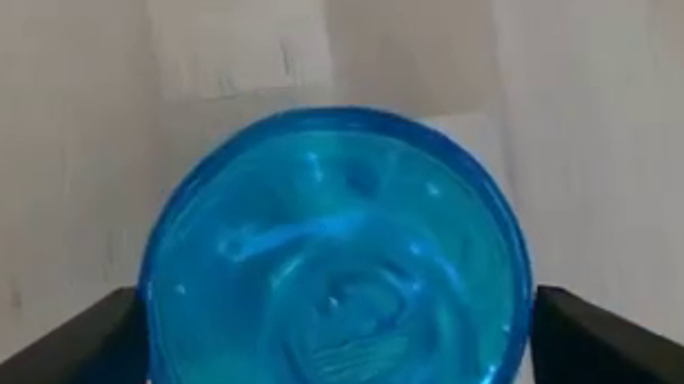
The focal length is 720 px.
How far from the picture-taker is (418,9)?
0.20 m

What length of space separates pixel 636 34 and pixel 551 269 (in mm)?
72

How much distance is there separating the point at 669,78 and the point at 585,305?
14.6 centimetres

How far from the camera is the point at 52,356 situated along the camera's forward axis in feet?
0.25

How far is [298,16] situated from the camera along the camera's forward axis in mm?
199

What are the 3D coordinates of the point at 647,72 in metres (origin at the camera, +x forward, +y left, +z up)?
(0.219, -0.088, 0.035)

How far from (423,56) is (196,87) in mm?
64

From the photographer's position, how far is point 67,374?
0.237 feet

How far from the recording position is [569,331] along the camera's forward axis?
0.10 metres

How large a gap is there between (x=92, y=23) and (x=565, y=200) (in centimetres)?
14.3

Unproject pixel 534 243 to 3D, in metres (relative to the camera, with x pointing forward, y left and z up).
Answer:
(0.216, -0.055, -0.015)

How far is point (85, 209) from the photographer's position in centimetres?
19.1

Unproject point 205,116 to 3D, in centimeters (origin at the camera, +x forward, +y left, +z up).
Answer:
(19.6, 3.8, 2.1)

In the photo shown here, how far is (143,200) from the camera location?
194 mm

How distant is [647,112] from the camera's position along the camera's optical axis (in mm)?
220

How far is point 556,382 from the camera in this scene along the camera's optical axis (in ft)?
0.33

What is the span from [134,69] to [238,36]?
3.0 cm

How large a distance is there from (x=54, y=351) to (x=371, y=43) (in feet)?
0.47
